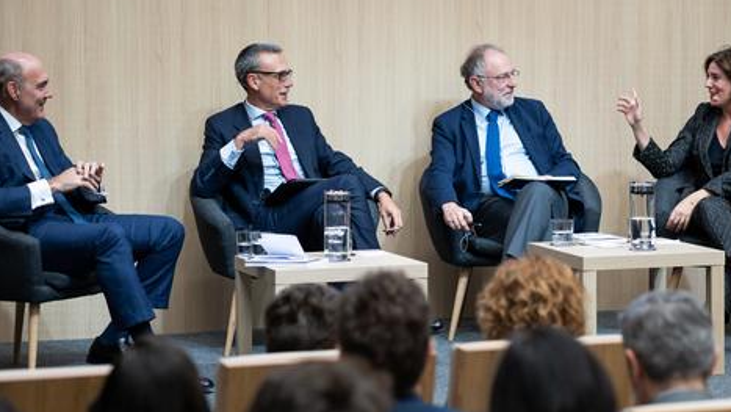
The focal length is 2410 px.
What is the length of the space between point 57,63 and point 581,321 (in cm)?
621

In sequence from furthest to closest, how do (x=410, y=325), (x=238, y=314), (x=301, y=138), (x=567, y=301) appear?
(x=301, y=138), (x=238, y=314), (x=567, y=301), (x=410, y=325)

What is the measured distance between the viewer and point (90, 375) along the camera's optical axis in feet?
15.1

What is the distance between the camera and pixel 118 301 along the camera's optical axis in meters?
8.98

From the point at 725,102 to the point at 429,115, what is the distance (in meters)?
1.53

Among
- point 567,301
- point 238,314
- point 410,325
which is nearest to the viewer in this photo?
point 410,325

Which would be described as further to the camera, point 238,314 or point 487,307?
point 238,314

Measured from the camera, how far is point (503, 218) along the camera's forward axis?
428 inches

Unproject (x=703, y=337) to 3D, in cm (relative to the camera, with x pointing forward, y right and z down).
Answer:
(440, 62, 24)

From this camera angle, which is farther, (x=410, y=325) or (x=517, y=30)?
(x=517, y=30)

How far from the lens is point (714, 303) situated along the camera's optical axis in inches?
373

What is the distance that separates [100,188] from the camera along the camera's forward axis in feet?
34.0

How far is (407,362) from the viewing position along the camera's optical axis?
13.8 ft

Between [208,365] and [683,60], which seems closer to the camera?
[208,365]

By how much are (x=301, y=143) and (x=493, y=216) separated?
949mm

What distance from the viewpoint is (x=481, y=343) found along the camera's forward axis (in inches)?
201

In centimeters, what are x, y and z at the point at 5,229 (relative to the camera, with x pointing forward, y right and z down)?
(909, -136, 9)

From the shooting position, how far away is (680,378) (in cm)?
441

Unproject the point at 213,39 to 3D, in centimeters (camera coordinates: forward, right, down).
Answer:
(1143, -72, -79)

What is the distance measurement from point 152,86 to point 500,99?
1.64 meters

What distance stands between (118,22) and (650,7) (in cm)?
280

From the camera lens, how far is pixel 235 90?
11.5m

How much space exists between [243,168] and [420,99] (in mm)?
1533
